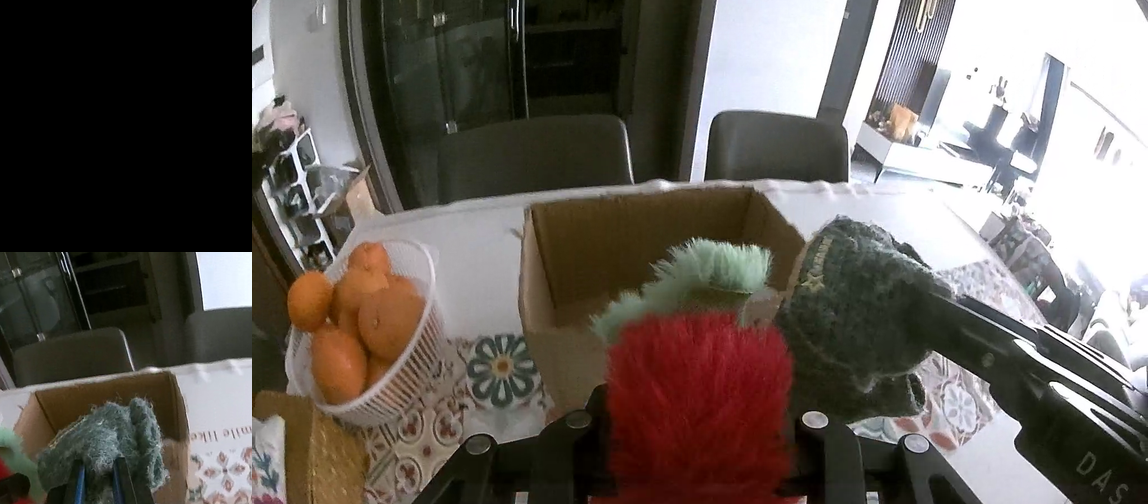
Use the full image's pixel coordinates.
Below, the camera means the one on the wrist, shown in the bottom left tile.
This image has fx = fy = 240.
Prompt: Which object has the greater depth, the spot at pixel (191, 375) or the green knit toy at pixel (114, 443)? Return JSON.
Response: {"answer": "spot at pixel (191, 375)"}

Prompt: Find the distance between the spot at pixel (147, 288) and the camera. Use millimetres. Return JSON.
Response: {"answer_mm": 1575}

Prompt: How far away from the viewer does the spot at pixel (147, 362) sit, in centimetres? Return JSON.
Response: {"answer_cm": 208.9}

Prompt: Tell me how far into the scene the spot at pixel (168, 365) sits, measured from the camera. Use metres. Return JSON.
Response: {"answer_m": 1.882}

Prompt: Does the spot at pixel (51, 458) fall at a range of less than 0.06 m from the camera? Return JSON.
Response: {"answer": false}

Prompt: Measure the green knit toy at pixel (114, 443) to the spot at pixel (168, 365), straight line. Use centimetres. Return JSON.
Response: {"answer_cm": 178.5}

